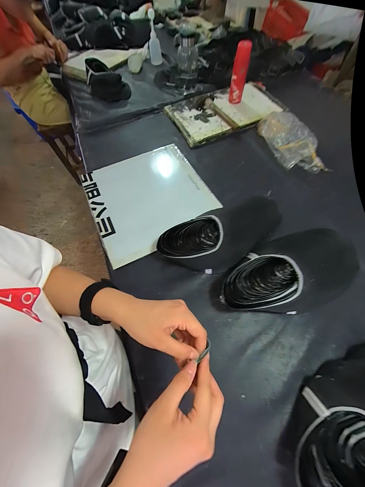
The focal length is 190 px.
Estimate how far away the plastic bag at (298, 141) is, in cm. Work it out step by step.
Edges: (271, 112), (314, 173)
Physical size ≈ 27.0 cm
Size in the image = √((314 − 271)² + (173 − 112)²) = 75 px
Depth = focal length × physical size ÷ size in the image = 190 × 27.0 ÷ 75 = 68.4 cm
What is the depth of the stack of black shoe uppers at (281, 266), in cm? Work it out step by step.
Edges: (219, 299), (357, 256)
Physical size ≈ 32.8 cm
Size in the image = √((357 − 219)² + (299 − 256)²) = 145 px
Depth = focal length × physical size ÷ size in the image = 190 × 32.8 ÷ 145 = 43.0 cm
